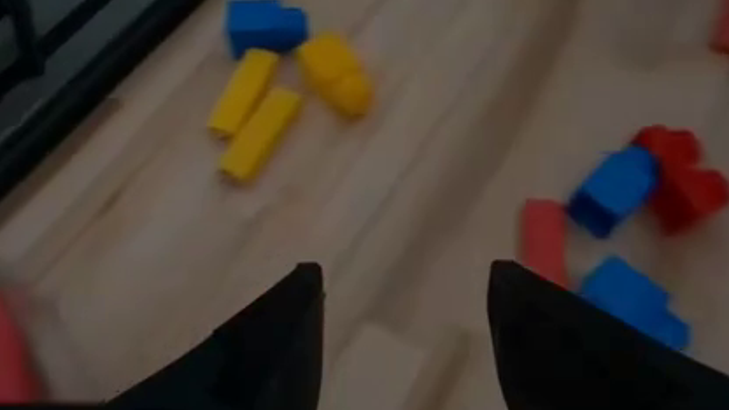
If the camera pans steadily, which direction, right or left, makes the small blue block @ x=615, y=188 drop out of view soonest?
=> Left.
In the camera's view, which way, right or left, should the red block @ x=542, y=212 be pushed to move it away from the gripper?
=> Right.
